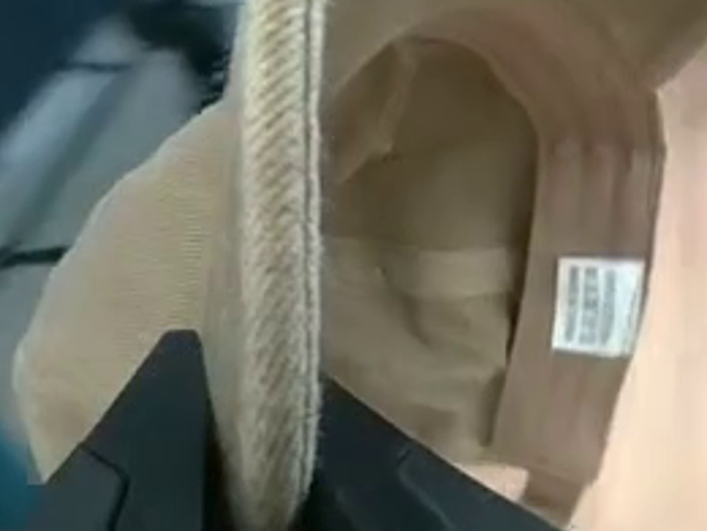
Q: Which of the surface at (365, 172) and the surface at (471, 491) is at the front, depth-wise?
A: the surface at (471, 491)
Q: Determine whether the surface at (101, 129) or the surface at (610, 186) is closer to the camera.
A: the surface at (610, 186)
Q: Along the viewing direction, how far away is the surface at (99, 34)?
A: roughly 329.5 cm
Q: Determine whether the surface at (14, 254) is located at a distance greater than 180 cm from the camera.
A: yes
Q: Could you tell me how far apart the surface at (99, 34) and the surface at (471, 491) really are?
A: roughly 349.4 cm
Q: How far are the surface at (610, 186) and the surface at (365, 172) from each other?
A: roughly 4.9 cm
